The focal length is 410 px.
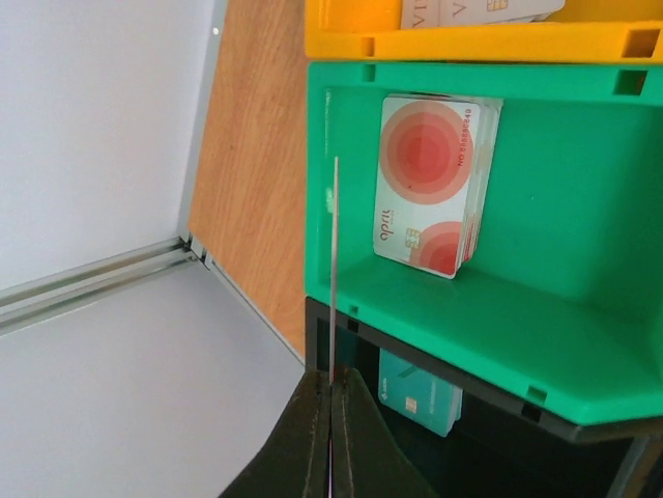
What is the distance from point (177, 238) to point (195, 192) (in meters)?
0.11

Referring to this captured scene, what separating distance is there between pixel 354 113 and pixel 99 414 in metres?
0.34

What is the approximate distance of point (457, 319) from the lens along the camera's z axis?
193 mm

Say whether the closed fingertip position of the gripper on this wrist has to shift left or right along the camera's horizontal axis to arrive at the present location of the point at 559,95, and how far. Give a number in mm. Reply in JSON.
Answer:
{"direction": "right", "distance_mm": 70}

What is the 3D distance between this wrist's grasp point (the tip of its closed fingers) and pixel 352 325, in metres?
0.12

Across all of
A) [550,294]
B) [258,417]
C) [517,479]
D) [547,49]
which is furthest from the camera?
[258,417]

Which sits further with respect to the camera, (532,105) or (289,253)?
(289,253)

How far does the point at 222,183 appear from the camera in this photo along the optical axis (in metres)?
0.38

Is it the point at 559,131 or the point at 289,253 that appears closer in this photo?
the point at 559,131

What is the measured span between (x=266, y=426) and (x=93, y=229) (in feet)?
0.86

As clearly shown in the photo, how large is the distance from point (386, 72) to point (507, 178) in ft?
0.32

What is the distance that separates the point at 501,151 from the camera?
0.21m

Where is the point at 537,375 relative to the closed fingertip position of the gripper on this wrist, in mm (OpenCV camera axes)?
(81, 17, 63)

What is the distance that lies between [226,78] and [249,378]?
0.973 ft

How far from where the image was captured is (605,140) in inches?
7.07

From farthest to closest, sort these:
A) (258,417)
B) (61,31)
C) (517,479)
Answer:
(258,417)
(61,31)
(517,479)

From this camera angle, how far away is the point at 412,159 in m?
0.21

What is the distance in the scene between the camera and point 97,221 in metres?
0.40

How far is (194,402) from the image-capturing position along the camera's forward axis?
0.39 metres

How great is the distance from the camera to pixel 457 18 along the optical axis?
0.18 meters

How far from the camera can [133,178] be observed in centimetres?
40.1

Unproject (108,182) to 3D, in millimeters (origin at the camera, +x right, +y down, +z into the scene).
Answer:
(-208, -60, 382)

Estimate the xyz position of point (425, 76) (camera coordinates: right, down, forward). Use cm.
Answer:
(3.6, -6.2, 14.9)

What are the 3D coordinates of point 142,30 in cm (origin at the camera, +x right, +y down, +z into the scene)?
(-14.4, -16.6, 31.1)

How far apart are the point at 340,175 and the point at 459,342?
101 mm

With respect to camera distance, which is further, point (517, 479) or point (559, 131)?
point (517, 479)

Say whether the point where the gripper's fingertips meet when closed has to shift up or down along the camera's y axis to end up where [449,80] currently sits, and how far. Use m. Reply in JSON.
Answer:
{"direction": "up", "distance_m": 0.093}
